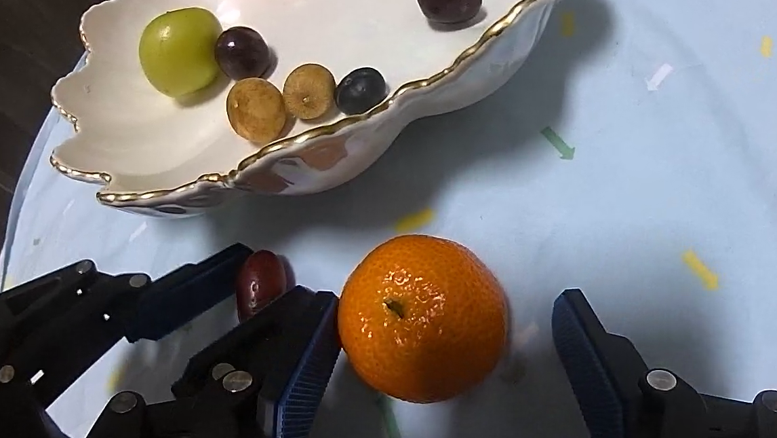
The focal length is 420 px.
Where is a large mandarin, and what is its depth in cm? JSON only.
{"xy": [422, 318], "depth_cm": 9.6}
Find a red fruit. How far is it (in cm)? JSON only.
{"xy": [261, 280], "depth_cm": 13.3}
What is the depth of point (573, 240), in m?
0.129
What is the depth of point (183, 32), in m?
0.161
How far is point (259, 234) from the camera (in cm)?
15.6
